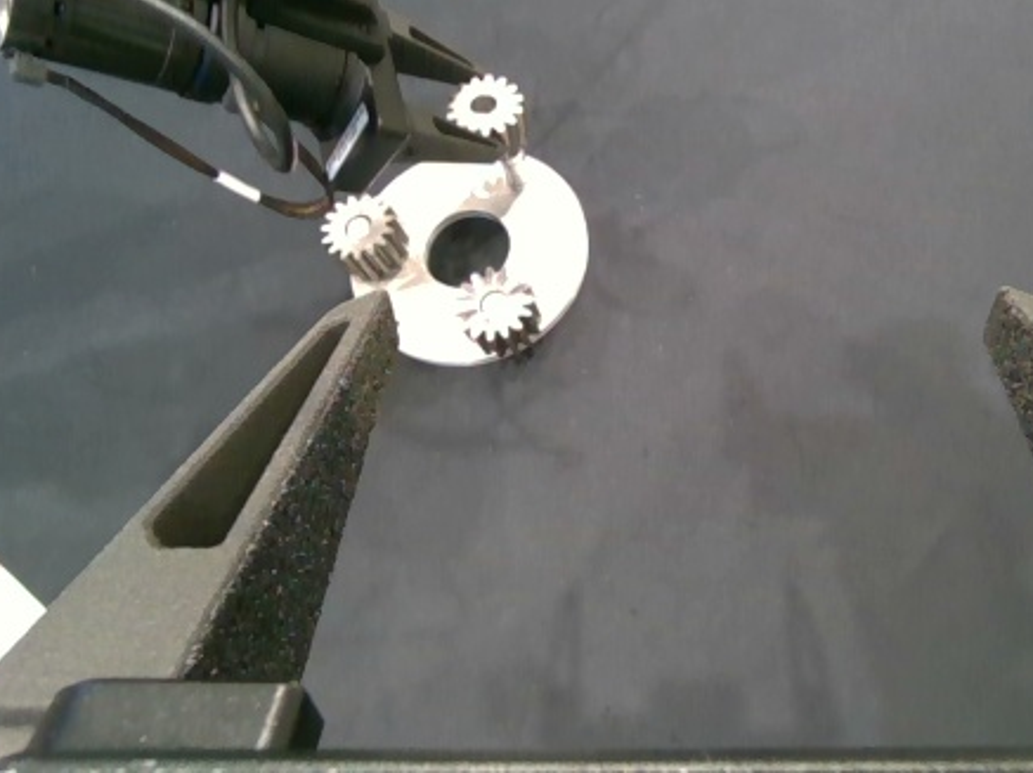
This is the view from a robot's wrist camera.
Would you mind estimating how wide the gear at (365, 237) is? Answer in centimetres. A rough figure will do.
I'd put it at 5 centimetres.
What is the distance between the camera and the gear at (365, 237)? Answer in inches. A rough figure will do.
16 inches, roughly.
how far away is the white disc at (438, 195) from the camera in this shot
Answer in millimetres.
Looks like 452 millimetres.
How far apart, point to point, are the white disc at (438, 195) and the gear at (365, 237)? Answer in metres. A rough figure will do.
Close to 0.07 metres.
